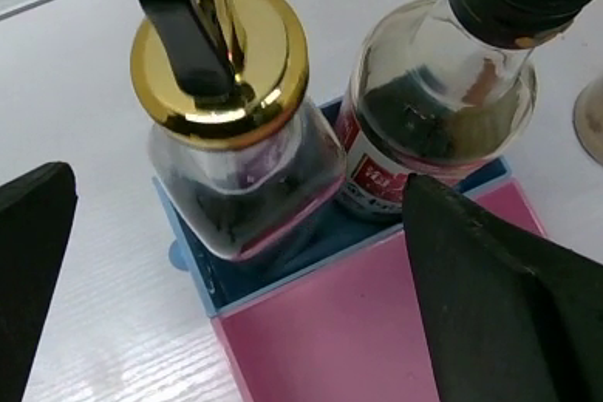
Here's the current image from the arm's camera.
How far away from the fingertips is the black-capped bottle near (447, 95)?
0.080 m
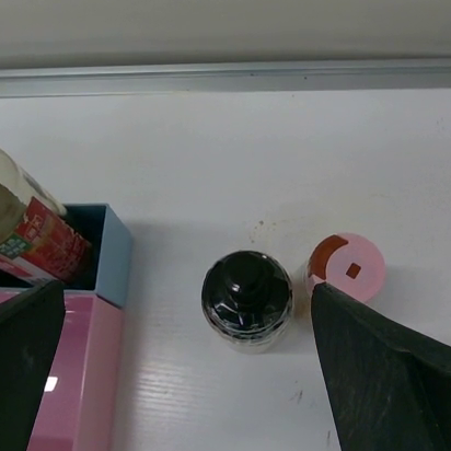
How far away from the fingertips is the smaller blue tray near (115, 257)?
0.222 m
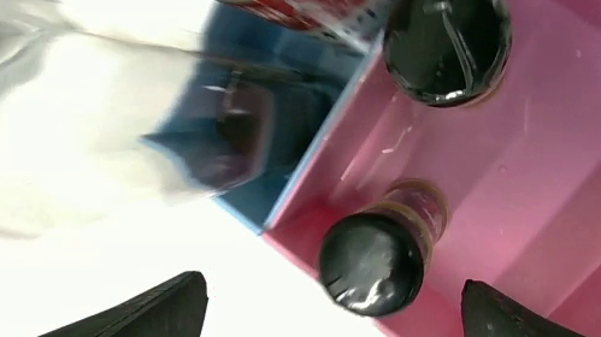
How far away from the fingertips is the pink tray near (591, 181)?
0.166 m
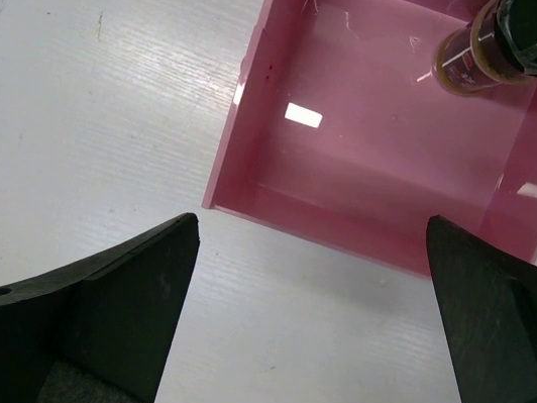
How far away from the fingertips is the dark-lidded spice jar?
0.106 m
